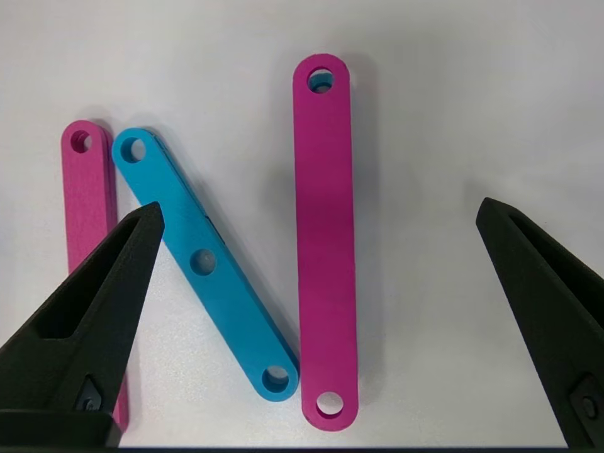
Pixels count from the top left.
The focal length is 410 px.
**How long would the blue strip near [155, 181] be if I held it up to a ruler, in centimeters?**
11.6 centimeters.

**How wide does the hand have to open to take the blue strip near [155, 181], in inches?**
0.7 inches.

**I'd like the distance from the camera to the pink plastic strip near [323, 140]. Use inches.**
5.5 inches.

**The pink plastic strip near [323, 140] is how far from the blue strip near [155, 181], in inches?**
2.5 inches.

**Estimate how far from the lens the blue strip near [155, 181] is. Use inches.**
6.1 inches.

